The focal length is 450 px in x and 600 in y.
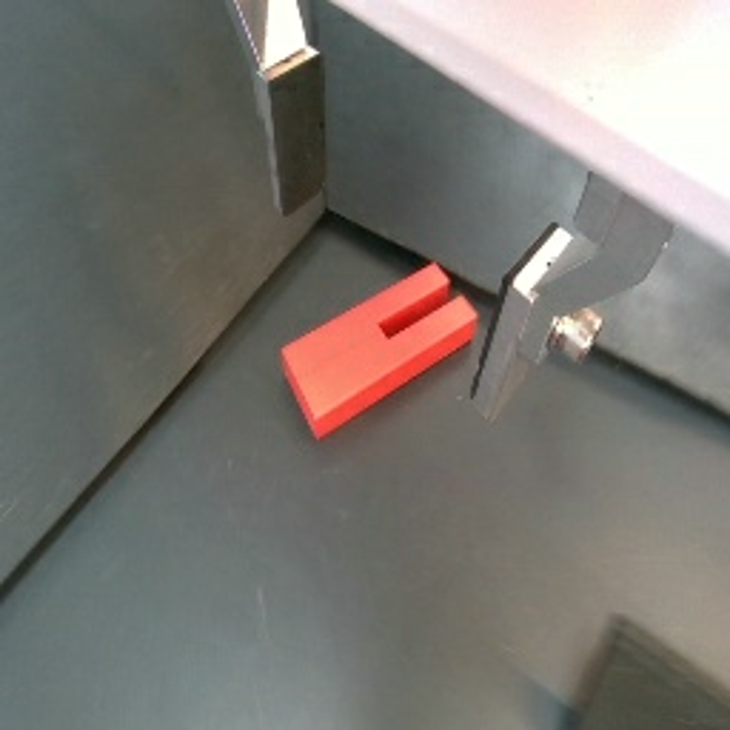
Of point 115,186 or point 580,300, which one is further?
point 115,186

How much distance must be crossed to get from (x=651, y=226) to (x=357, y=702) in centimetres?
15.2

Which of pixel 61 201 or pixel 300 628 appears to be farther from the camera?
pixel 61 201

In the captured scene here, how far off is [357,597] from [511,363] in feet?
0.346

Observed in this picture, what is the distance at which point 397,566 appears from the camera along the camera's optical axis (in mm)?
192

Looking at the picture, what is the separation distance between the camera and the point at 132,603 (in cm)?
18.4

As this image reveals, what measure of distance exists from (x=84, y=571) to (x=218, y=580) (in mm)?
59

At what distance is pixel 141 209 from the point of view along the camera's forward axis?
0.738 feet

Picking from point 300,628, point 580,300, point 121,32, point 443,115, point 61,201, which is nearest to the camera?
point 580,300

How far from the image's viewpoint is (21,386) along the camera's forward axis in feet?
0.620

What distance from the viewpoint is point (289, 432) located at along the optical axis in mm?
226

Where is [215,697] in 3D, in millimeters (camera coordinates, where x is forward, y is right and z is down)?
(167, -53, 93)

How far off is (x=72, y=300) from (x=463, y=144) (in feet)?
0.718

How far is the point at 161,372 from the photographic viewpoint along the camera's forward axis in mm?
226

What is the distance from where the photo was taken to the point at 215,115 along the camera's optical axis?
0.254m

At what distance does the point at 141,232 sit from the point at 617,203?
0.696 feet

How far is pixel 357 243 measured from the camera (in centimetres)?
29.9

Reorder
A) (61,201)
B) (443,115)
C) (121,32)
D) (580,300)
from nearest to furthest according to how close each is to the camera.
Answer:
(580,300), (61,201), (121,32), (443,115)

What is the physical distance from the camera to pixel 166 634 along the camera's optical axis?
0.178 metres

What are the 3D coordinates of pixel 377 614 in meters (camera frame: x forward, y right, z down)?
(0.182, 0.009, 0.076)

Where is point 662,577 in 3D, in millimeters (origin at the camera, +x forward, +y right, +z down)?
(189, 131, 67)

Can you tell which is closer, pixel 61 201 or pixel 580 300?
pixel 580 300

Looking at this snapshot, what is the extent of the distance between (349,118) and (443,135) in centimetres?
6.5
